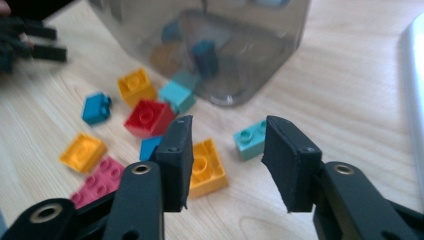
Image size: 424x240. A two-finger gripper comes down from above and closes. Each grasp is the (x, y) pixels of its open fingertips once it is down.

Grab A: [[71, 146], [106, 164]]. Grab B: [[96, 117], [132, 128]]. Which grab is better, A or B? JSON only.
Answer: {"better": "A", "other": "misses"}

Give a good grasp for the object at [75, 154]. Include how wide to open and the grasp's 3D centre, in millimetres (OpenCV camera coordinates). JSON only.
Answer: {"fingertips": [[67, 145], [112, 165]], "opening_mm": 66, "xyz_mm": [-117, 33, 205]}

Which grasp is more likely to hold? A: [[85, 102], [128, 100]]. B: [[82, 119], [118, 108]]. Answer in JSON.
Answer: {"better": "B", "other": "blocked"}

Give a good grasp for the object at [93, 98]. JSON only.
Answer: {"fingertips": [[83, 132], [115, 92]]}

